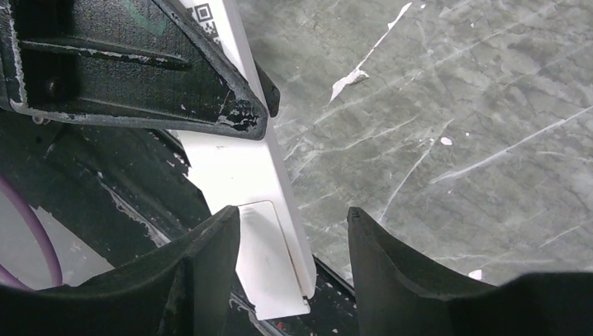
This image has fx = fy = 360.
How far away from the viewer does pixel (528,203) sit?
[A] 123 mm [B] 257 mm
[B]
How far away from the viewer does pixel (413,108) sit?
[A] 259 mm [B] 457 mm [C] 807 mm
[A]
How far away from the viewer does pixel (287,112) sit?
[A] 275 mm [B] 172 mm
[A]
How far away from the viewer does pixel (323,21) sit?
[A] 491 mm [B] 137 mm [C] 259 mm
[C]
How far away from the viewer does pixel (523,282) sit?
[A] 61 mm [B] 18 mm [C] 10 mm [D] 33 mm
[D]
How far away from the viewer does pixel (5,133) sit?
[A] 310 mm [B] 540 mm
[A]
